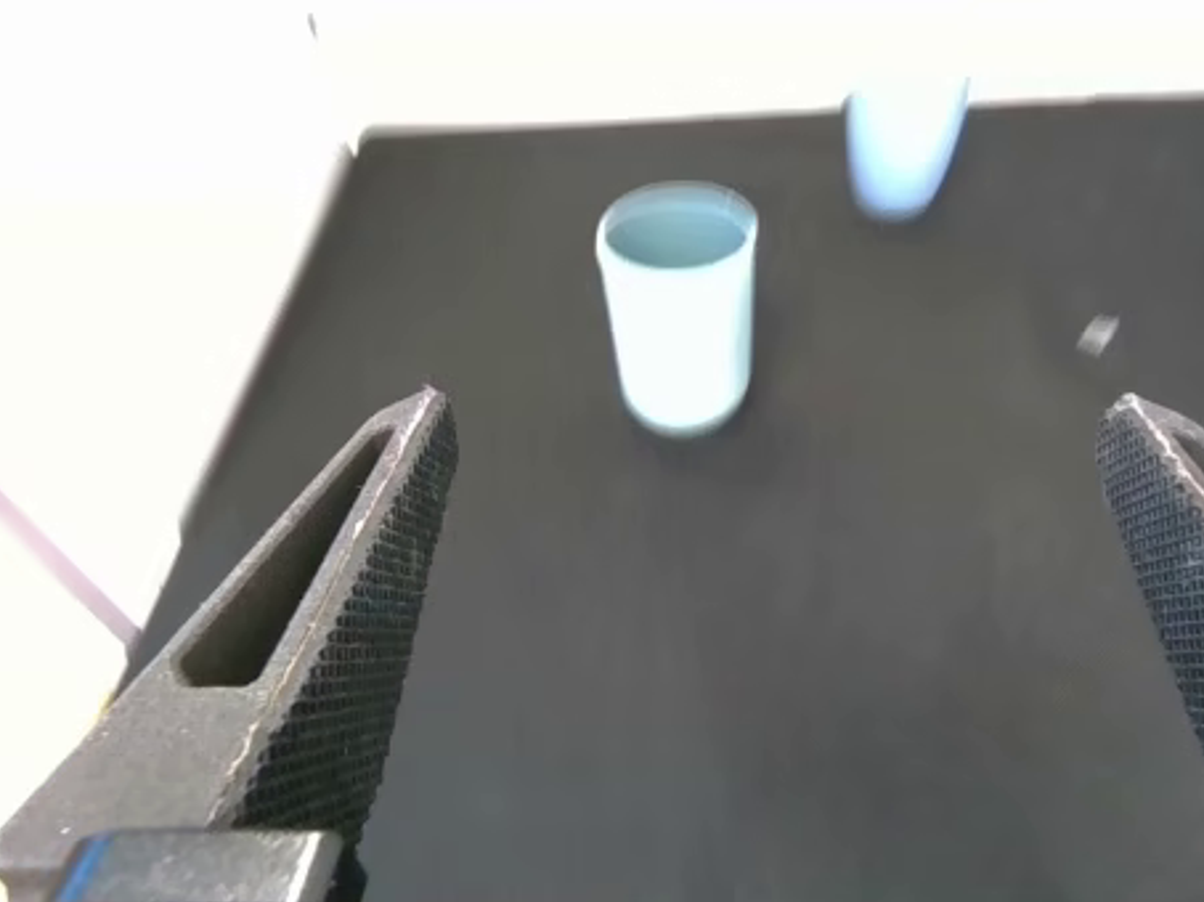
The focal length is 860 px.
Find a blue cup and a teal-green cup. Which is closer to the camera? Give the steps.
Blue cup: pixel (908, 144), depth ≈ 52.4 cm
Teal-green cup: pixel (677, 306), depth ≈ 36.9 cm
Compare the depths: 36.9 < 52.4
Answer: teal-green cup
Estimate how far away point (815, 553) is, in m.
0.387
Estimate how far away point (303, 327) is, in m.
0.525
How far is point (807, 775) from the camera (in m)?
0.315
